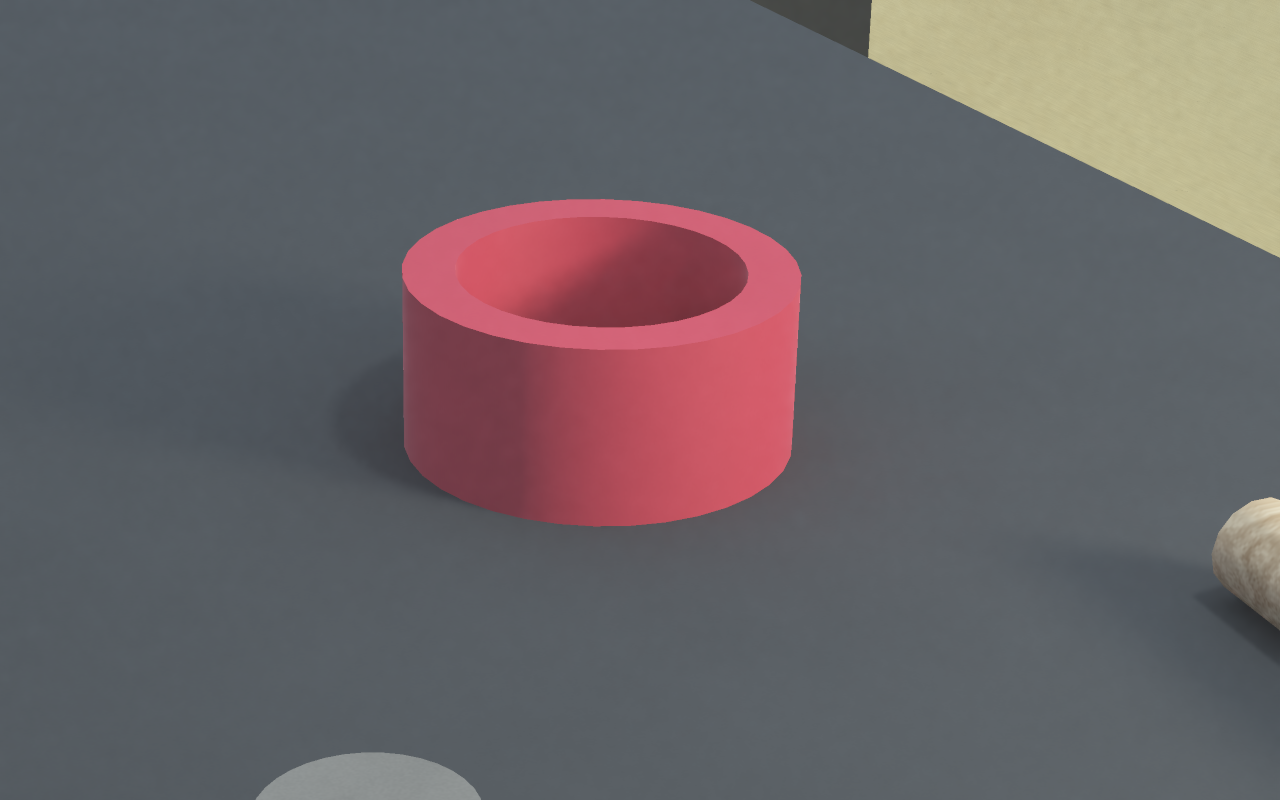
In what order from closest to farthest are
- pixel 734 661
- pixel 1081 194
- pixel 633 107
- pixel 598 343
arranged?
pixel 734 661 < pixel 598 343 < pixel 1081 194 < pixel 633 107

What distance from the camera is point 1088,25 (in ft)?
10.893

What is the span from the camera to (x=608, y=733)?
588mm

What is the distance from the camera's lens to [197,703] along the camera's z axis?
59.5cm

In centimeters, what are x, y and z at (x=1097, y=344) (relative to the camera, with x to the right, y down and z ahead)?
(13.3, -1.6, 78.8)

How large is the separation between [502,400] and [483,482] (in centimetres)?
2.5

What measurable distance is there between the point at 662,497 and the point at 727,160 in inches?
10.64

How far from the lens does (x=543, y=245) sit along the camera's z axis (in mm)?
737

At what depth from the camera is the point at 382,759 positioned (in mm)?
531

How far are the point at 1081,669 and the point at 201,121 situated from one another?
0.442 meters

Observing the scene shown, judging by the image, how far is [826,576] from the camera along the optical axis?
655mm

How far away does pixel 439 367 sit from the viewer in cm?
67.8

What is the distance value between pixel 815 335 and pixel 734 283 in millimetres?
75

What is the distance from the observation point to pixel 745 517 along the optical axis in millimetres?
683

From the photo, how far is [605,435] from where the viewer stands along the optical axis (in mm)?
666

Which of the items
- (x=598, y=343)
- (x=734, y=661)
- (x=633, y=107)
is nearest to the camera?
(x=734, y=661)

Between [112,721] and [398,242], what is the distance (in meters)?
0.288

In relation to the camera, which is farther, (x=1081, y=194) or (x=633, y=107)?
(x=633, y=107)

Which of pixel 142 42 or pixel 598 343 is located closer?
pixel 598 343

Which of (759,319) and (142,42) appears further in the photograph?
(142,42)

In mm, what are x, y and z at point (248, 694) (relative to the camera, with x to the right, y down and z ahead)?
(-86, 65, 599)

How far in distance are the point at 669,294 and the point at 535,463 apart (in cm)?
9.0

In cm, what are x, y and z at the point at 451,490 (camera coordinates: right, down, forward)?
(-4.8, 2.3, 68.9)
